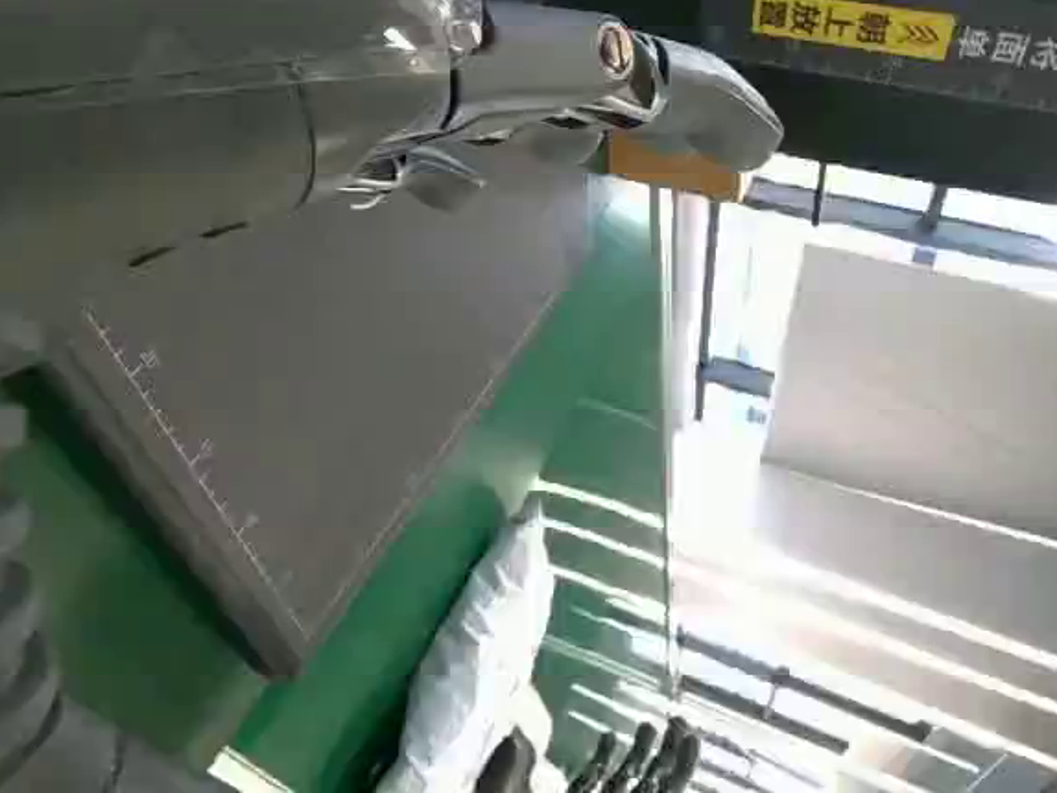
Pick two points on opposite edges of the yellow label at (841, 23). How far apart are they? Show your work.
True span ≈ 8.9 cm
Opposite edges: (754, 12), (950, 38)
Span in the image = √((950 - 754)² + (38 - 12)²) = 198 px
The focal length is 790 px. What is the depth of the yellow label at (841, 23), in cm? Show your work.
Distance = focal length · true span / span in the image = 790 · 8.9 / 198 = 35.5 cm
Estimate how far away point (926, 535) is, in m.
3.137
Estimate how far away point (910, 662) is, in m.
3.135
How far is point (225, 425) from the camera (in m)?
0.295
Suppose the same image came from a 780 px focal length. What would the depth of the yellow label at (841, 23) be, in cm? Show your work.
Distance = focal length · true span / span in the image = 780 · 8.9 / 198 = 35.1 cm
